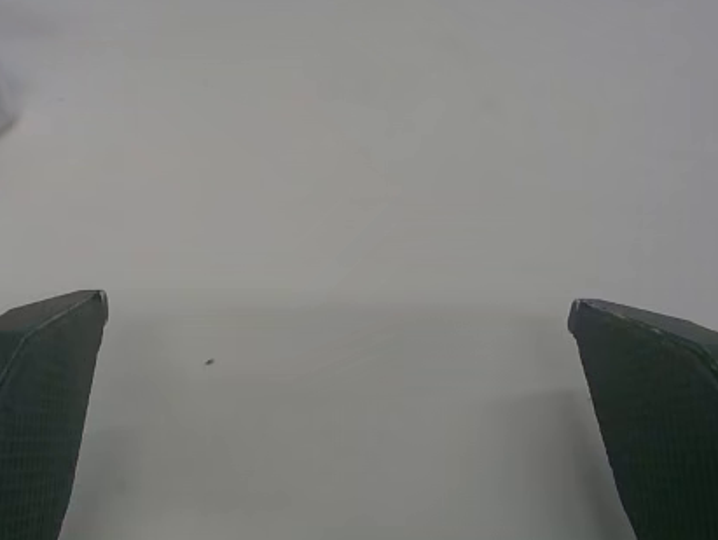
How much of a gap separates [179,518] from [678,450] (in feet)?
0.21

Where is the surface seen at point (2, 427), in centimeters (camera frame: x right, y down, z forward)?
(-3.5, 1.5, 6.4)

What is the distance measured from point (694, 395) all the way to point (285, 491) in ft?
0.18

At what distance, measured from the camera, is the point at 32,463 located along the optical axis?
7.0cm

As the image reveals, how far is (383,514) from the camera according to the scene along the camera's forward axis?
9.7 centimetres

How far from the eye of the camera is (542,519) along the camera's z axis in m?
0.10

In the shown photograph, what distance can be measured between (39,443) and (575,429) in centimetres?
7.4

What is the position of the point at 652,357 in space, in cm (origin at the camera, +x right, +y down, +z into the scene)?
(3.3, 1.0, 8.2)

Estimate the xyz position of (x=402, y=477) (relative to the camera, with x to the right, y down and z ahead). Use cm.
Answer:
(0.6, 3.0, 10.0)

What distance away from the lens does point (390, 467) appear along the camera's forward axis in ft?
0.33

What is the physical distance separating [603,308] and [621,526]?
2.9 centimetres

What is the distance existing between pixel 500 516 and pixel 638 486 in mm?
21

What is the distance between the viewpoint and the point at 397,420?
0.11 m

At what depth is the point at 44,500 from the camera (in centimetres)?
7.3

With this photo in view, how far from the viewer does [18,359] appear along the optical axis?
67 mm

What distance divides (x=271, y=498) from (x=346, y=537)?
0.039 feet

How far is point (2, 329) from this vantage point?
73 mm

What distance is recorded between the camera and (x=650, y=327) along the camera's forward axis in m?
0.08
